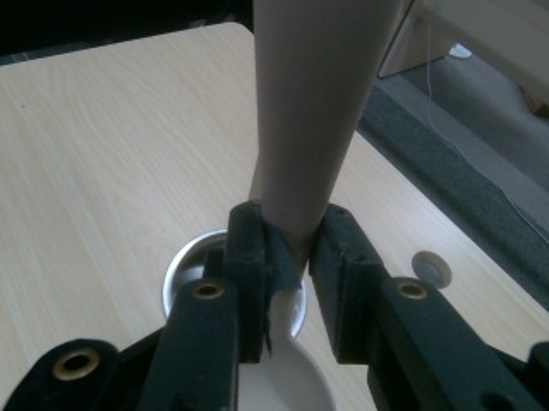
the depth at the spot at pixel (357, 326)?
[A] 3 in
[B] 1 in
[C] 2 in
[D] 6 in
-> [A] 3 in
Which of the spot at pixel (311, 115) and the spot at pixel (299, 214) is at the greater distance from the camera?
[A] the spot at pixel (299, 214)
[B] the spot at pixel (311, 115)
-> [A] the spot at pixel (299, 214)
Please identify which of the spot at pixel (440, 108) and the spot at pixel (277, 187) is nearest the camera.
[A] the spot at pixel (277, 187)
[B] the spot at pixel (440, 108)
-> [A] the spot at pixel (277, 187)
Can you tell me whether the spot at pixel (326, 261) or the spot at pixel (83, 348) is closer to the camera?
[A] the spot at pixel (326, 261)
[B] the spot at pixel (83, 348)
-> [B] the spot at pixel (83, 348)
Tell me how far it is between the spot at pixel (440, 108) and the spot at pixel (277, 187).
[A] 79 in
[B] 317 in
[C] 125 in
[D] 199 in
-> [A] 79 in
